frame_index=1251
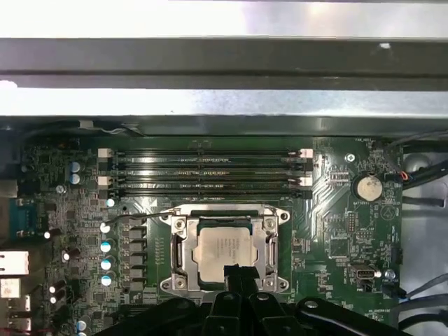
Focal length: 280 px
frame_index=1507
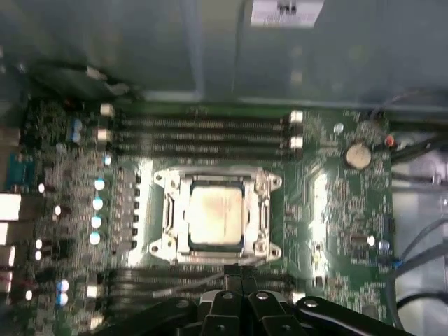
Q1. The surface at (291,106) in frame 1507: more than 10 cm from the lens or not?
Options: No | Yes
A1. Yes

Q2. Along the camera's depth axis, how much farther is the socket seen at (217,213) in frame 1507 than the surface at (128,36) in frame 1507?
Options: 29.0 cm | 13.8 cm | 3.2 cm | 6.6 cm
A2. 6.6 cm

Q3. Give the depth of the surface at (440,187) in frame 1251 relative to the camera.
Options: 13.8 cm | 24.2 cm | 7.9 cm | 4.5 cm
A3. 24.2 cm

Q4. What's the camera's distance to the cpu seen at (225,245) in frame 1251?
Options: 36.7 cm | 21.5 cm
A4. 21.5 cm

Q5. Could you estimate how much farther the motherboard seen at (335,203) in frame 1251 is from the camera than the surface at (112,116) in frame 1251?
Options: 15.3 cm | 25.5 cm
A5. 15.3 cm

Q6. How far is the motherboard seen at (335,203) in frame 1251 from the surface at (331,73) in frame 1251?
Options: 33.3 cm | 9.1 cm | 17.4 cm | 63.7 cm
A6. 17.4 cm

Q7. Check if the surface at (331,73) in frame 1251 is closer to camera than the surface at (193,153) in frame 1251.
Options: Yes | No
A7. Yes

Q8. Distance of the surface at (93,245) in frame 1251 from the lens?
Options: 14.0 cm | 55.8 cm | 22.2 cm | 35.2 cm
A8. 22.2 cm

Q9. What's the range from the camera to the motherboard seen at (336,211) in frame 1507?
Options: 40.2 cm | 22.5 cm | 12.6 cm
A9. 22.5 cm

